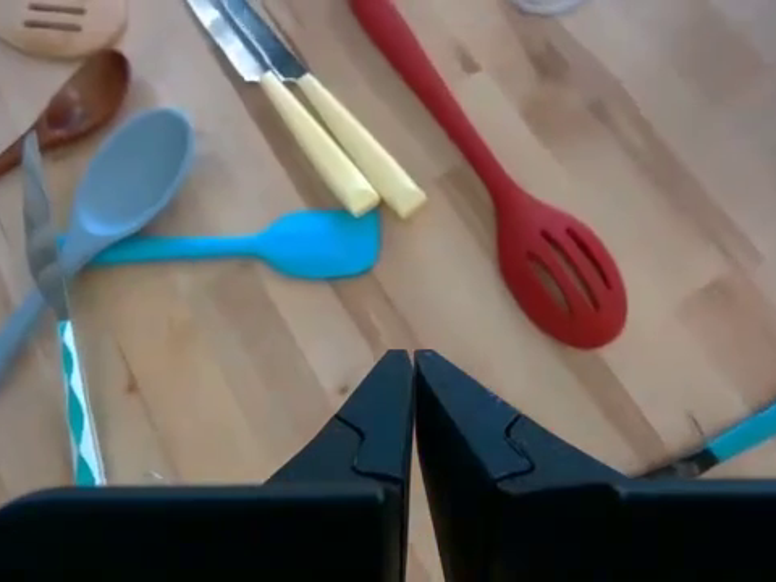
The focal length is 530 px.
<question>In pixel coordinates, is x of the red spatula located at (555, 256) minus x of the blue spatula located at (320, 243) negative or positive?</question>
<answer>Positive</answer>
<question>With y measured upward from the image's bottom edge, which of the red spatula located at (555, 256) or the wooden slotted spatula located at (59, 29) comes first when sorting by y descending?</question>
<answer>The wooden slotted spatula</answer>
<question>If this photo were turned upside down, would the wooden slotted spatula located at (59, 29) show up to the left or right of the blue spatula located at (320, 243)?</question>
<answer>Right</answer>
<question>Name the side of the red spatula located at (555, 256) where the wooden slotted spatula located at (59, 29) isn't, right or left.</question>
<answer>Right</answer>
